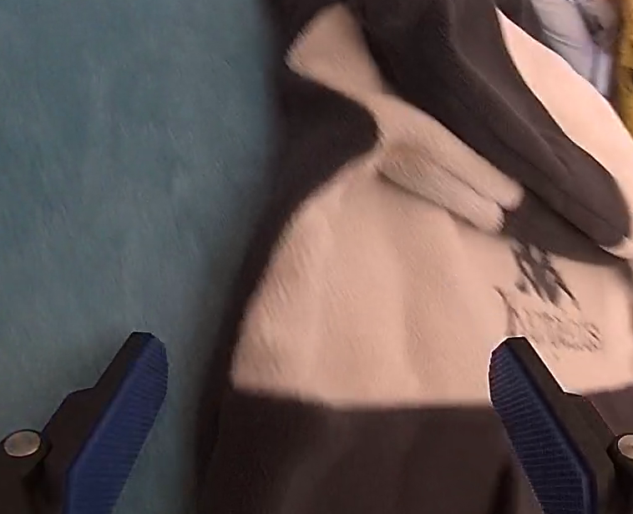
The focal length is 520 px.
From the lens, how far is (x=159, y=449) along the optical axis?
0.12 meters

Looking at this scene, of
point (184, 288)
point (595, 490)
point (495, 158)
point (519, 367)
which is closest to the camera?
point (595, 490)

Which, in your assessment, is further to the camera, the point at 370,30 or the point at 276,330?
the point at 370,30

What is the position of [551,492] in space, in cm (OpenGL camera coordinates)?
(4.2, -4.4, -8.0)

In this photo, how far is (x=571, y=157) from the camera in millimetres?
246

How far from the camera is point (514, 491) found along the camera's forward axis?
0.18m

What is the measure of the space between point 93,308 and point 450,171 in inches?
5.42

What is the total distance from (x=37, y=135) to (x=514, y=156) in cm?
18.3

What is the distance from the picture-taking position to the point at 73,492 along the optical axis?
0.222ft

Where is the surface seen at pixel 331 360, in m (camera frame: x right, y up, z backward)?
(0.005, -0.031, -0.151)

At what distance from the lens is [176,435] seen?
12.7 cm

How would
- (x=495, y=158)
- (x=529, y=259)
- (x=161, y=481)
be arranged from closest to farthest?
1. (x=161, y=481)
2. (x=495, y=158)
3. (x=529, y=259)

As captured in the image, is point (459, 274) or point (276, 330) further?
point (459, 274)

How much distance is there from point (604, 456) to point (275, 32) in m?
0.19

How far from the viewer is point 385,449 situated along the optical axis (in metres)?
0.16

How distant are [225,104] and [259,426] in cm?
10.7

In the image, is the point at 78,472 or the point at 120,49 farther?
the point at 120,49

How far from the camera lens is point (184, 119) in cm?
15.6

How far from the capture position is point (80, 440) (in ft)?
0.25

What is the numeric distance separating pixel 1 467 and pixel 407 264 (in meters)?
0.15

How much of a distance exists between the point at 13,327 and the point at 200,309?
53 millimetres

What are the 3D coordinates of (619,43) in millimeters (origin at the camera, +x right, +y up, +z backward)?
(318, 214, -433)

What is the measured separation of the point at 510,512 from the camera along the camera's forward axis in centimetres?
17.5
